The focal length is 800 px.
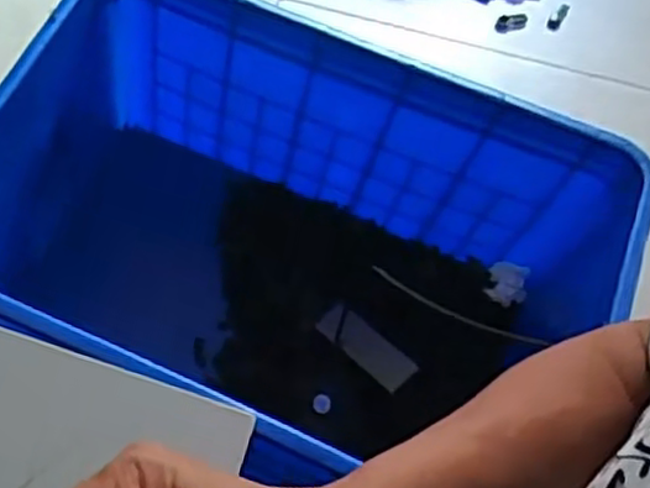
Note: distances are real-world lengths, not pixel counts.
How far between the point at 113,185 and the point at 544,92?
2.297ft

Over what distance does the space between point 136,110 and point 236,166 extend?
15.4 centimetres

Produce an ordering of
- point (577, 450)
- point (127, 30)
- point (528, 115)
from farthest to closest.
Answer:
point (127, 30), point (528, 115), point (577, 450)

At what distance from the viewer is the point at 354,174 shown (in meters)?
0.974

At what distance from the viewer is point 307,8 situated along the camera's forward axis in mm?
1281

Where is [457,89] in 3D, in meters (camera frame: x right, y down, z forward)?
(0.128, -0.153, 0.824)

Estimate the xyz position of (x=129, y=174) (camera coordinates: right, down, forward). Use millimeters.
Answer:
(-238, -84, 952)

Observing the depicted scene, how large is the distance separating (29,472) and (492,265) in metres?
0.762

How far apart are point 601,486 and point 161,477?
150mm

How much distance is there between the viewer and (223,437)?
0.369 meters

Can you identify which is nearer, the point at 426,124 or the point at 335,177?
the point at 426,124

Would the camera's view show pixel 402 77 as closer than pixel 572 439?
No

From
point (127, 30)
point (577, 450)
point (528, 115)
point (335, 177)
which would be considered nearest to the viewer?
point (577, 450)

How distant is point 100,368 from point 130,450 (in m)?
0.092

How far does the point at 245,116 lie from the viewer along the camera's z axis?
96.9 cm

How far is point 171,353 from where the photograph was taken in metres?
0.943

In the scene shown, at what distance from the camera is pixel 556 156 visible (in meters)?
0.838

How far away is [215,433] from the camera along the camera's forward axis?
1.210ft

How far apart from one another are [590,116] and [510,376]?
39.03 inches

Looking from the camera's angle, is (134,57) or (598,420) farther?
(134,57)

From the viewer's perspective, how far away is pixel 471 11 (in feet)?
4.317

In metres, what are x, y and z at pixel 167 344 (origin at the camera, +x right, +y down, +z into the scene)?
(-0.190, 0.121, 0.947)

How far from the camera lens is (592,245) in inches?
36.82
